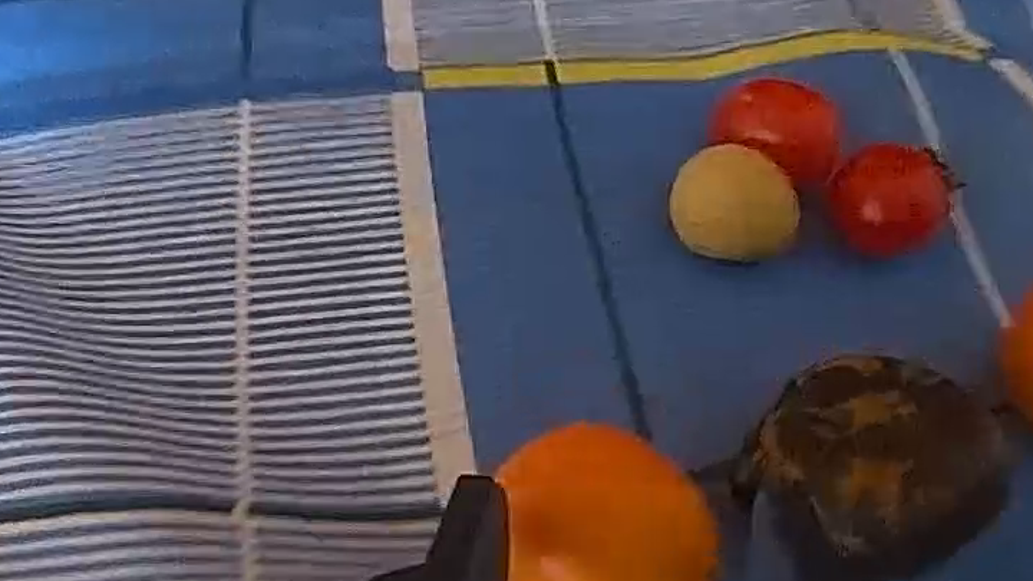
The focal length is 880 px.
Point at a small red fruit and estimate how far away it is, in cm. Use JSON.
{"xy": [891, 194], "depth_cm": 19.2}
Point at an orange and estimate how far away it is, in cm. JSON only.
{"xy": [613, 537], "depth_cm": 13.0}
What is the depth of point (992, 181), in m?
0.216
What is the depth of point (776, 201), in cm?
18.6
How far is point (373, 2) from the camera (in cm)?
22.3
